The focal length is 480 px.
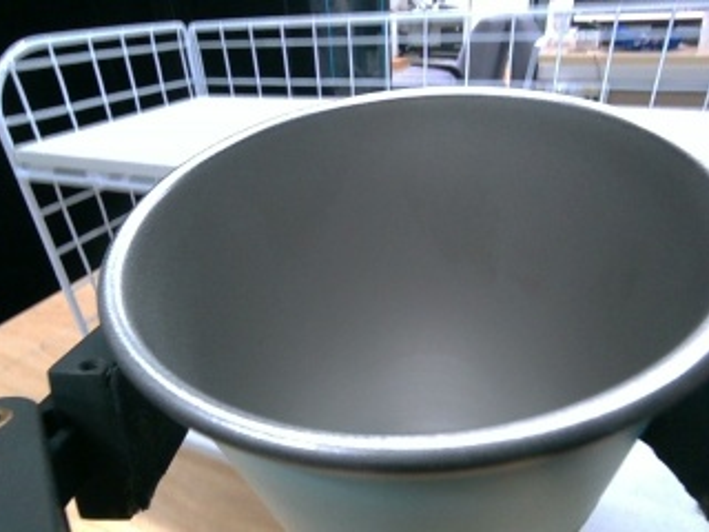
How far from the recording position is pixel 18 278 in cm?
75.4

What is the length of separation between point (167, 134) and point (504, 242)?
22.3 cm

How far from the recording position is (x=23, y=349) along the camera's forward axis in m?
0.441

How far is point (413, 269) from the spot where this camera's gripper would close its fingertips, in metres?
0.029

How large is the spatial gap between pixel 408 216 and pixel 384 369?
5.0cm

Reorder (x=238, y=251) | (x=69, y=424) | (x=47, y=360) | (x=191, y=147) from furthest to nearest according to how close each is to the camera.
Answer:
1. (x=47, y=360)
2. (x=191, y=147)
3. (x=238, y=251)
4. (x=69, y=424)

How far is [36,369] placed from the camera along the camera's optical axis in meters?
0.417

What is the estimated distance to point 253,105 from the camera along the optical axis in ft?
1.114

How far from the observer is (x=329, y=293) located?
134 millimetres

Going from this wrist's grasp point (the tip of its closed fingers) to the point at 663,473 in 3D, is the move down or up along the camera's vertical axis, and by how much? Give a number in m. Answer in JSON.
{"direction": "down", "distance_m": 0.111}

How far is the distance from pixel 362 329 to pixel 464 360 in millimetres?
32

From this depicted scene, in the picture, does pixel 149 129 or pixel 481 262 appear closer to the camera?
pixel 481 262

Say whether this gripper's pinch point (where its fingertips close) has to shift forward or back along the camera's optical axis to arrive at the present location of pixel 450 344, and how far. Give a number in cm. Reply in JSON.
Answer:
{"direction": "forward", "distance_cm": 3.4}

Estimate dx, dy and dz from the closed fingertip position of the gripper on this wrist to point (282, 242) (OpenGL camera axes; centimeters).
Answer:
(-2.8, 1.2, -0.3)

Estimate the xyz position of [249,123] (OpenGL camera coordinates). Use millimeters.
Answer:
(-62, 85, -285)

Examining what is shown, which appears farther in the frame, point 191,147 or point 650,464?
point 650,464

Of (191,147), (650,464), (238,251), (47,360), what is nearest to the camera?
(238,251)

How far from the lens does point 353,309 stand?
0.463 feet

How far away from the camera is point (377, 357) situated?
0.150 meters

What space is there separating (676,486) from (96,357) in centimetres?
30.7

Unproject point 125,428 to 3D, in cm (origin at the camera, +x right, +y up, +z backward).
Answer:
(-3.4, -2.4, -7.2)

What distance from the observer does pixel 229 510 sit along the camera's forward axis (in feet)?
0.938

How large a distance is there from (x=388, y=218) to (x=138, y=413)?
0.265ft

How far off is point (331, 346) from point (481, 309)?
0.044 metres

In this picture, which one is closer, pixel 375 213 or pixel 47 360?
pixel 375 213

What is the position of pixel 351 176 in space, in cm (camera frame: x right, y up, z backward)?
(-0.1, 2.3, -12.5)

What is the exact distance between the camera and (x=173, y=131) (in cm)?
27.8
